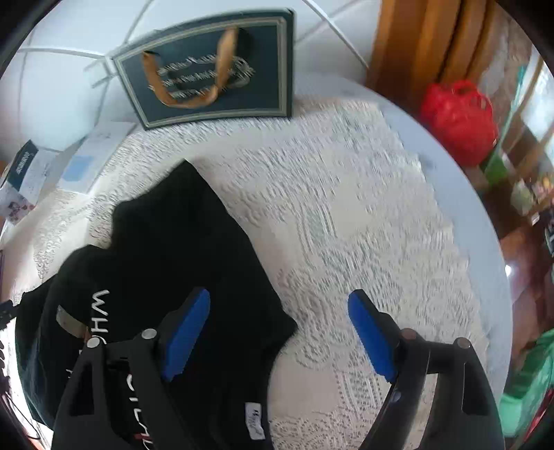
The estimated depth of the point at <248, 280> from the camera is 7.8 in.
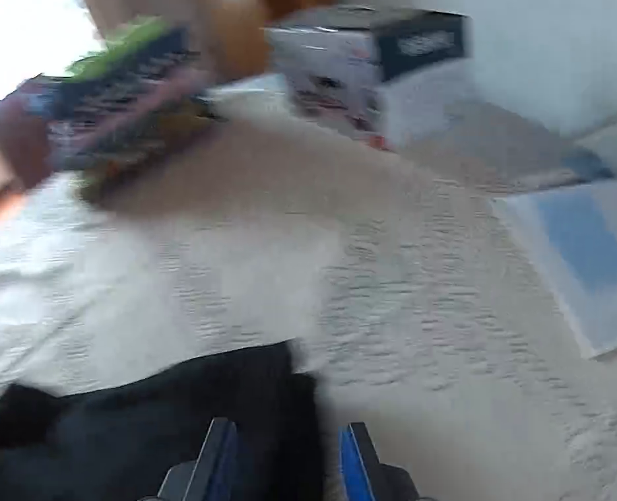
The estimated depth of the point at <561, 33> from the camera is 18.2 in.
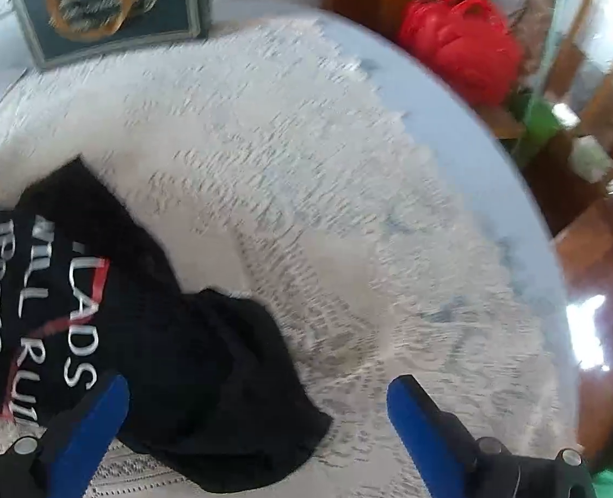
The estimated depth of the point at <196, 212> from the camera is 10.2 in.
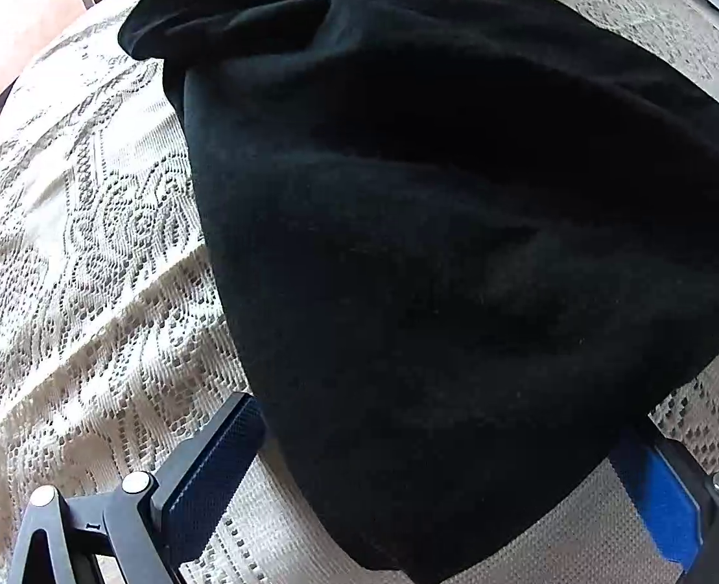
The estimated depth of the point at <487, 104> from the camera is 5.6 in.
